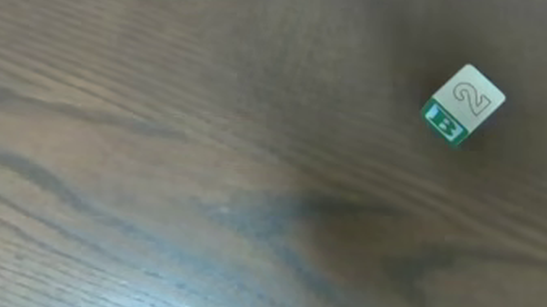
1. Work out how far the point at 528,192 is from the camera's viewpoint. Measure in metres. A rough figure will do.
0.32
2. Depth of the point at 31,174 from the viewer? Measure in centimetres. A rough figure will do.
33
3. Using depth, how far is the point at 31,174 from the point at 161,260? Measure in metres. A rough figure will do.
0.10
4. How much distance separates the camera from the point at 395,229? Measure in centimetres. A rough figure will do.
32
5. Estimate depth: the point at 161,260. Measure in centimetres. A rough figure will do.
31
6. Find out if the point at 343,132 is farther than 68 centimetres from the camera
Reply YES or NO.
NO.
